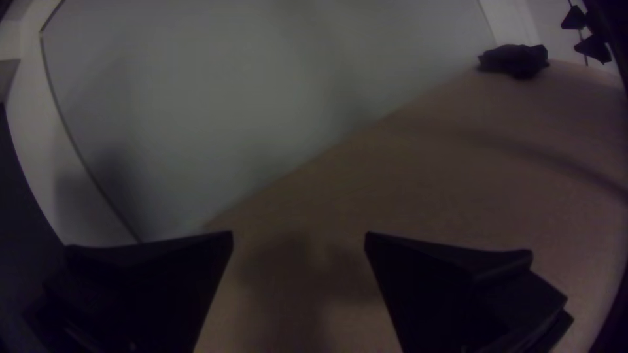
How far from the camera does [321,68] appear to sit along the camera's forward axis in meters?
0.60

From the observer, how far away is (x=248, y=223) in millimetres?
386

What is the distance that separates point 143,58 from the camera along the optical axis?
48.7cm

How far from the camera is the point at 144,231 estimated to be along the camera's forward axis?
69.2 centimetres

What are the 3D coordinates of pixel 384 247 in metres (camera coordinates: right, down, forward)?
(0.035, 0.027, 0.085)

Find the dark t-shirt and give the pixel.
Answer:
(515, 61)

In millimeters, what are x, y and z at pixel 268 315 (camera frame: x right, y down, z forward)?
(-30, 139, 202)

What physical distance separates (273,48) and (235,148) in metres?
0.31

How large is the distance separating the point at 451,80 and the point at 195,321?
704mm

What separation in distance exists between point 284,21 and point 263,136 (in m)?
0.35

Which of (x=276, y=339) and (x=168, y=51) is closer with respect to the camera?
(x=276, y=339)

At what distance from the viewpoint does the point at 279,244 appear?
29.5 centimetres

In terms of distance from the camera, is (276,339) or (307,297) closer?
(276,339)

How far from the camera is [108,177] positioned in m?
0.59

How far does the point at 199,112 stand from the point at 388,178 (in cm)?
53.7

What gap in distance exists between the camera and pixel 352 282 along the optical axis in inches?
7.60

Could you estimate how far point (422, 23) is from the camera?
1.910ft

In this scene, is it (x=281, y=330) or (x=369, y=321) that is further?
(x=281, y=330)
